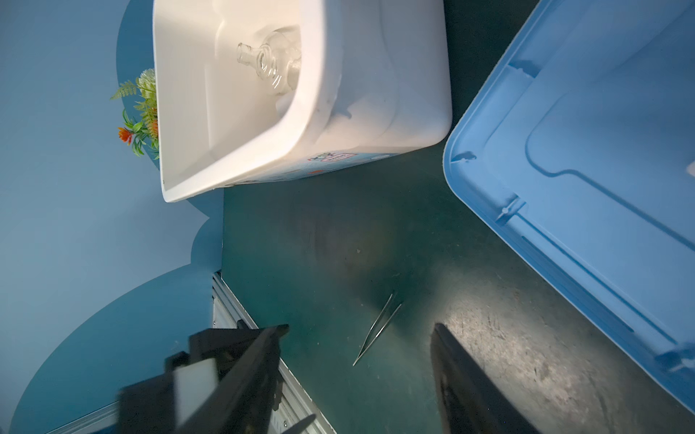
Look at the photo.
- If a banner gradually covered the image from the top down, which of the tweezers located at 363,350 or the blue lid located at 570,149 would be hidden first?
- The blue lid
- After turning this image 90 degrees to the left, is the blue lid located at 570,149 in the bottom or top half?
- Top
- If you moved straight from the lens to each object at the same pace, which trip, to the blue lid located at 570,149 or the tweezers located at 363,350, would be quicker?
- The blue lid
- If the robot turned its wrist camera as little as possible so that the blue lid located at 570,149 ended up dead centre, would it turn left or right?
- Right
